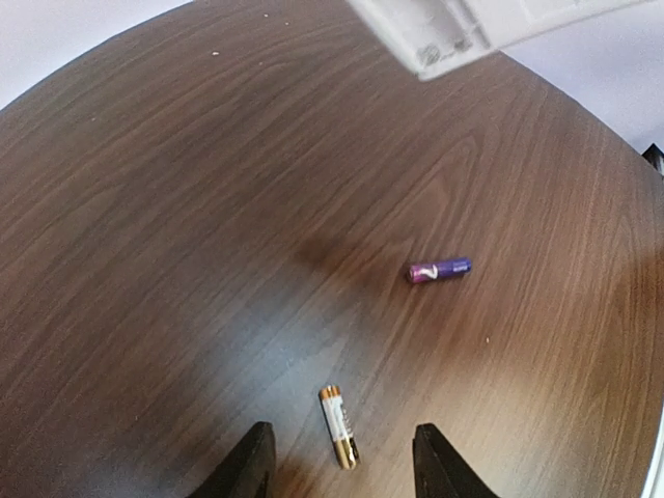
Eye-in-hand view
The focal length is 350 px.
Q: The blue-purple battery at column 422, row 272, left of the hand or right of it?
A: Right
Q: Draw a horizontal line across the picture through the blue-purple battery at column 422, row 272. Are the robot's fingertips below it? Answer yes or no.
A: Yes
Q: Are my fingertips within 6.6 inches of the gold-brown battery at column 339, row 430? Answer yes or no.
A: Yes
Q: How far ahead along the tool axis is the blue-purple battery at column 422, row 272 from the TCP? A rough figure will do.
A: 5 inches
